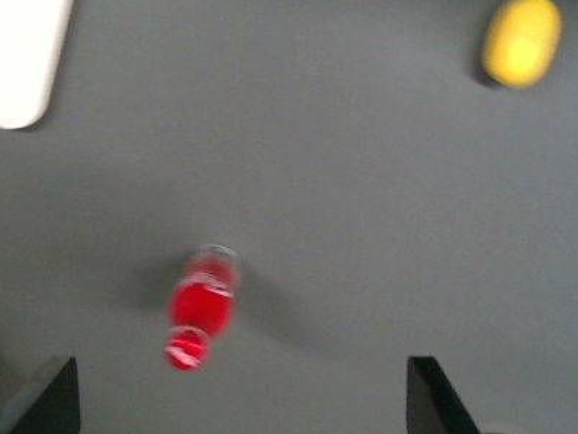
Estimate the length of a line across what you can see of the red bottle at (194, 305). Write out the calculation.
True span: about 5.4 cm
Opposite edges: (171, 297), (228, 318)
Span in the image = sqrt((228 - 171)^2 + (318 - 297)^2) = 61 px
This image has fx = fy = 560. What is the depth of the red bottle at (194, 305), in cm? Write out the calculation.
Distance = focal length * true span / span in the image = 560 * 5.4 / 61 = 49.6 cm
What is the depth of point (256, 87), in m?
0.561
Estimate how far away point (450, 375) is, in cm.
62.3
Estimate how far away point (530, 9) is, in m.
0.510
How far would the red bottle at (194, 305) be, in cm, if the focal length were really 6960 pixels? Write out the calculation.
Distance = focal length * true span / span in the image = 6960 * 5.4 / 61 = 616.1 cm
